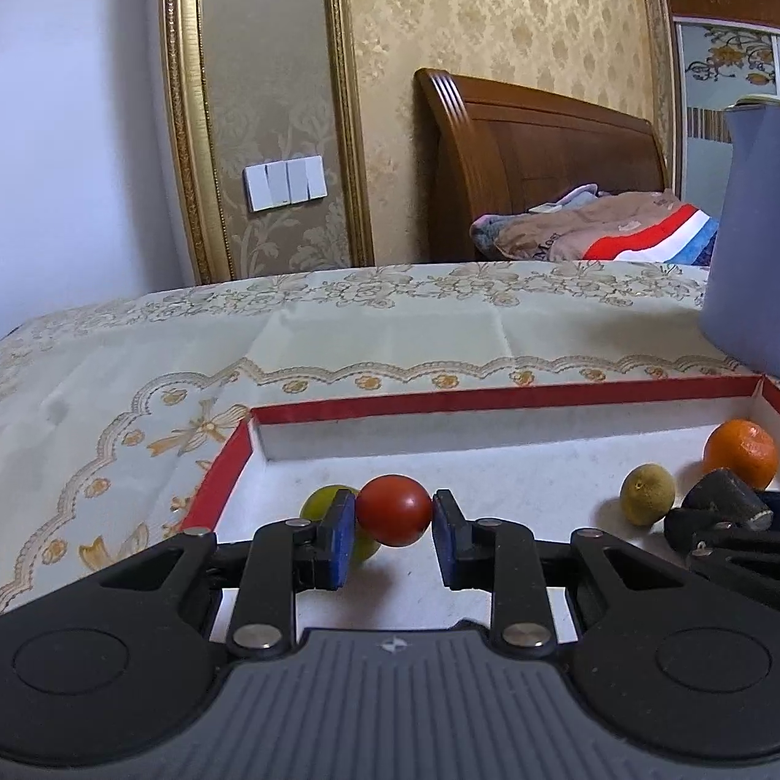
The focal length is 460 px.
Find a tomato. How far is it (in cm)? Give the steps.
Pixel: (392, 504)
Opposite edges: (393, 474), (393, 546)
Size in pixels = 546 - 474 = 72 px
Physical size ~ 2.3 cm
Depth = focal length * physical size / size in pixels = 460 * 2.3 / 72 = 14.7 cm
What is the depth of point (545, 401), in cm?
23.6
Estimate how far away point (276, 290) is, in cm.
51.7
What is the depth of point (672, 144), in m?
2.229
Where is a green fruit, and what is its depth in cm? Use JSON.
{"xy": [647, 496], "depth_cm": 17.7}
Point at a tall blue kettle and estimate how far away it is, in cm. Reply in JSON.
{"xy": [753, 305], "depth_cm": 29.2}
